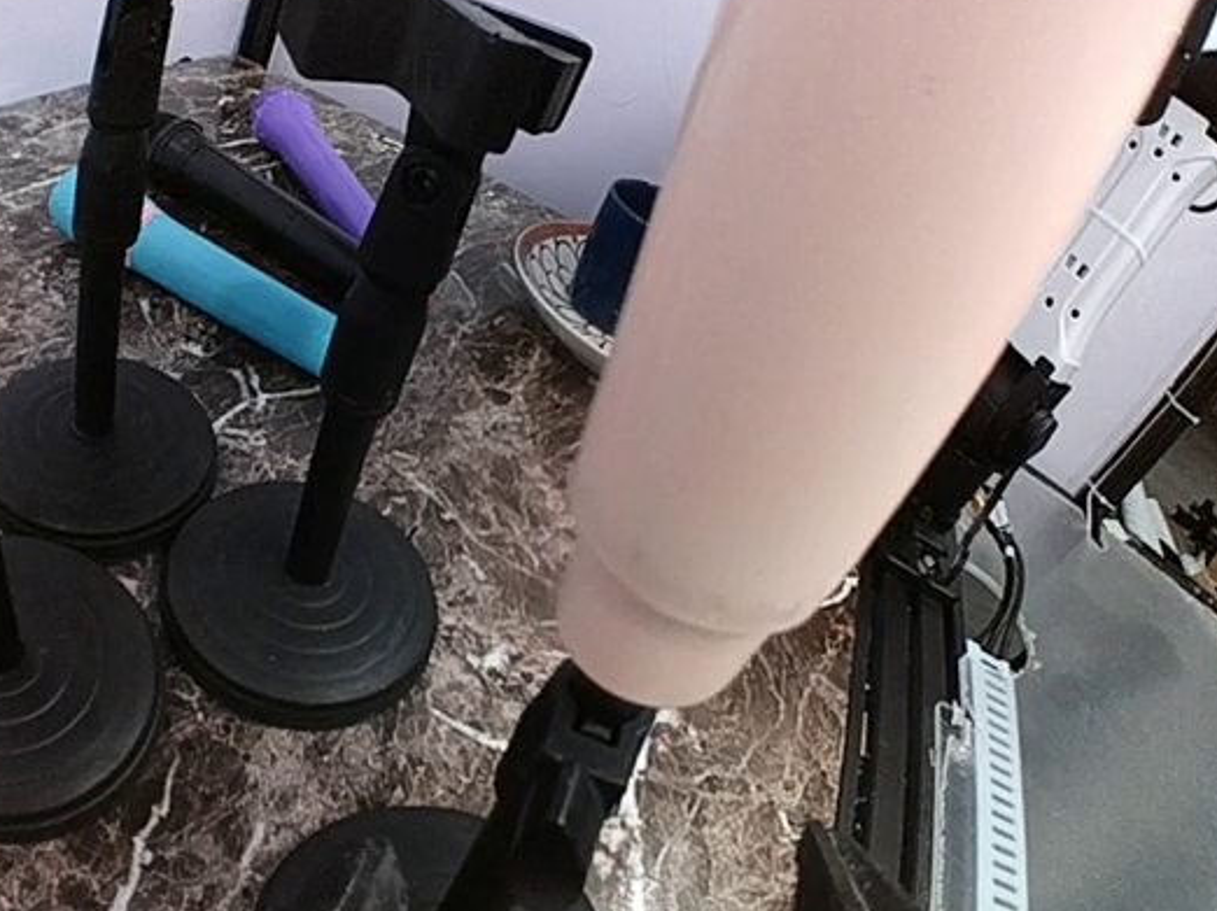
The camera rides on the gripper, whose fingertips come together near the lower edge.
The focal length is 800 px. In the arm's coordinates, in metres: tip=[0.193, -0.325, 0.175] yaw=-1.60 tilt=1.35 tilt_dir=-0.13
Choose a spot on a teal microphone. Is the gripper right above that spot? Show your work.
Teal microphone: at (176, 257)
Spot straight below the gripper: (565, 903)
Gap right in the picture ≈ -0.176 m
Gap up in the picture ≈ 0.318 m
Picture right, in the arm's axes = (cos(yaw), sin(yaw)) = (cos(-1.60), sin(-1.60)) = (-0.029, -1.000)
Picture up, in the arm's axes = (-sin(yaw), cos(yaw)) = (1.000, -0.029)
Move = gap right × picture right + gap up × picture up = -0.176 × (-0.029, -1.000) + 0.318 × (1.000, -0.029) = (0.323, 0.167) m
Target = tip + move = (0.193, -0.325) + (0.323, 0.167) = (0.516, -0.158) m
Length of the move = √(0.323² + 0.167²) = 0.364 m
Lined up (within 0.02 m)? 0.364 ≥ 0.02, so no
